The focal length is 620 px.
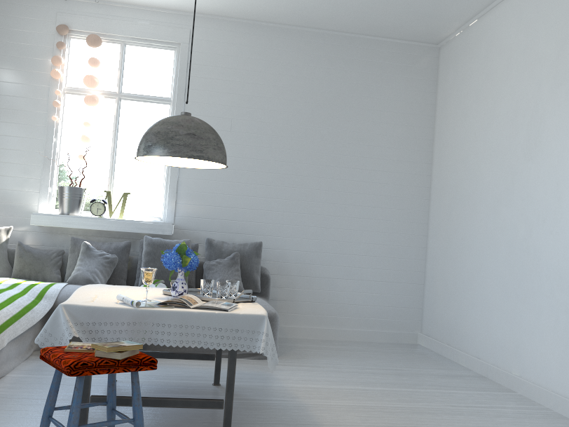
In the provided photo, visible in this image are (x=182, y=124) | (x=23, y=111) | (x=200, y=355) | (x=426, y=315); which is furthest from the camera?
(x=426, y=315)

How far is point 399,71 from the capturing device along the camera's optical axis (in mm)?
7596

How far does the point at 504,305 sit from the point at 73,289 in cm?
399

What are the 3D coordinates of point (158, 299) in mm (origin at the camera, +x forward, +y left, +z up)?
(3897, 789, -538)

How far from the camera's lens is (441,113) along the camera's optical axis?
7.42 meters

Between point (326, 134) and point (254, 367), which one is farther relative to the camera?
point (326, 134)

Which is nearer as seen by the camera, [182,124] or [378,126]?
[182,124]

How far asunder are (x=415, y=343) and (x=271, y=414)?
12.5 feet

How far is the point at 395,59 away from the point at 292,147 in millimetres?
1693

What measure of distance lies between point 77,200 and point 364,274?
11.1ft

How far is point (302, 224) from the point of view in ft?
24.2

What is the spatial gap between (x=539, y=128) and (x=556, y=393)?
85.2 inches

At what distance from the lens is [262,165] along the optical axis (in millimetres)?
7313

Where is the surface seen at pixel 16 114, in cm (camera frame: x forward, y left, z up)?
(692, 297, 109)

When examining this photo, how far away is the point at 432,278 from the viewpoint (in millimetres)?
7323

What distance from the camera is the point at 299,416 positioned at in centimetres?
407

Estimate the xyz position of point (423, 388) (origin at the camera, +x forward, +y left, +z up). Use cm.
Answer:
(512, -115, -144)

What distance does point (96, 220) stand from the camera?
265 inches

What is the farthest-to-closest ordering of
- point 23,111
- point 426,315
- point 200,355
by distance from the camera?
point 426,315 > point 23,111 > point 200,355

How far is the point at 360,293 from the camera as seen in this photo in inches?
293

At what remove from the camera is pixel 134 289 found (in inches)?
174

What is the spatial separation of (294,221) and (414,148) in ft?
5.71

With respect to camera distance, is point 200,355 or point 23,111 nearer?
point 200,355
